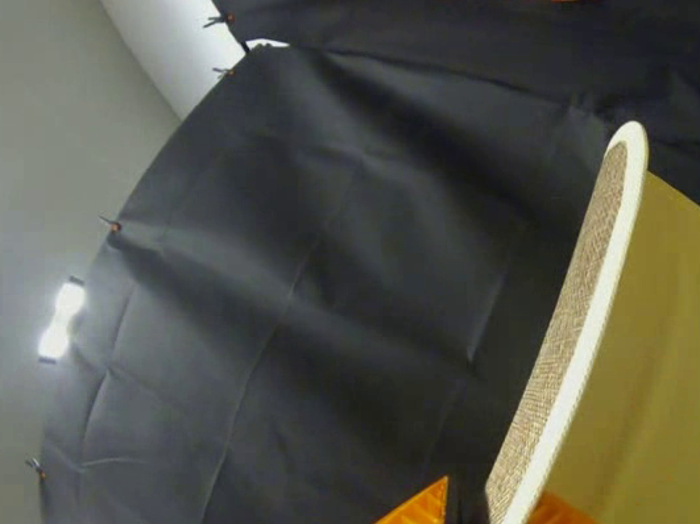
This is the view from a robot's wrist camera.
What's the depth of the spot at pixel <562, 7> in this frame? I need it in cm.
The spot at pixel <562, 7> sits about 56.6 cm away.
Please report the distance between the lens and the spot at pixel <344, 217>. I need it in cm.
Roughly 94.0 cm.
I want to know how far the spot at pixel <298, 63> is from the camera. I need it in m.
Around 1.167 m.
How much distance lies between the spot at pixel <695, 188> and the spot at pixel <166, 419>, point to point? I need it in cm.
About 131.2 cm, straight-line.
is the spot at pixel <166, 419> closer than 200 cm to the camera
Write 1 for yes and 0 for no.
1
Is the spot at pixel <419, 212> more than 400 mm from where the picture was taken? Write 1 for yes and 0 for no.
1
